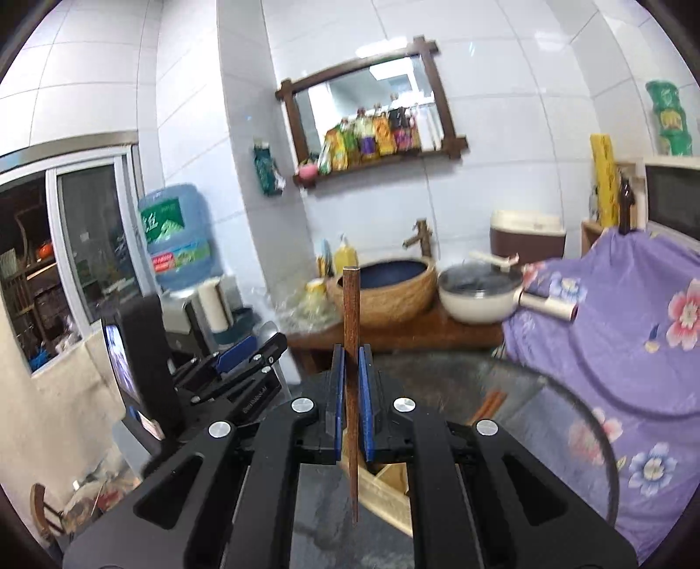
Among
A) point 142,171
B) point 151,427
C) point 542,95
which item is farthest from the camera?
point 142,171

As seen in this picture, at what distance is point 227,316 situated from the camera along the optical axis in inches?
33.96

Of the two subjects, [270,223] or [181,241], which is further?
[270,223]

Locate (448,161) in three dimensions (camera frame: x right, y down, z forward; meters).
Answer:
(0.404, -0.493, 0.972)

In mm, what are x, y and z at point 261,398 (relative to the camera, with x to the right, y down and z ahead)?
(-58, 77, 159)

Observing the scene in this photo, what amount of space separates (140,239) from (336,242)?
942 millimetres

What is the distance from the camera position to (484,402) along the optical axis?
464 millimetres

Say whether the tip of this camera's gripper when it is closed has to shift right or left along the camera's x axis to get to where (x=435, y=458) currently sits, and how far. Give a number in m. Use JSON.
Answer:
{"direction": "right", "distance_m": 0.019}

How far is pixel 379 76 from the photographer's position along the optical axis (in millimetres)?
922

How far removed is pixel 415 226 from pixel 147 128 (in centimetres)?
139.4

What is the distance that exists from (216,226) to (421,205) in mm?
849

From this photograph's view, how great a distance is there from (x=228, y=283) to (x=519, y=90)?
1.465 m

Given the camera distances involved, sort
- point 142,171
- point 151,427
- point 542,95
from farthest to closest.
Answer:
point 142,171 > point 542,95 > point 151,427

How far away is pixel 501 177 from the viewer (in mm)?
916

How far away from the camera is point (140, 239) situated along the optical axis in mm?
932

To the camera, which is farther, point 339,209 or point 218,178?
point 339,209

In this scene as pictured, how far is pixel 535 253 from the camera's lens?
750 millimetres

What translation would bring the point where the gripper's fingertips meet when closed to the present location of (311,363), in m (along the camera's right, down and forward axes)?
(-0.148, 0.273, 0.855)

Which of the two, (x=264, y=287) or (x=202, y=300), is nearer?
(x=202, y=300)

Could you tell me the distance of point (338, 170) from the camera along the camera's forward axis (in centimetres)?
105.0

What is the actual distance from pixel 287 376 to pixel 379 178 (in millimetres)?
958

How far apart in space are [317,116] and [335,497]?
4.489 feet

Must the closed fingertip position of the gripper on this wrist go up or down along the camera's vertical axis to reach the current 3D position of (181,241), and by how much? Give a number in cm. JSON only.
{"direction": "up", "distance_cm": 18.3}

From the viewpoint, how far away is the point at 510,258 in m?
0.738

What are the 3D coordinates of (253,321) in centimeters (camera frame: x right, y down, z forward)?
(-37.6, 15.4, 99.3)

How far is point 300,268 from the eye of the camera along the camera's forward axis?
1.201m

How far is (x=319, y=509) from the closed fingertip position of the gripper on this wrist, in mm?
387
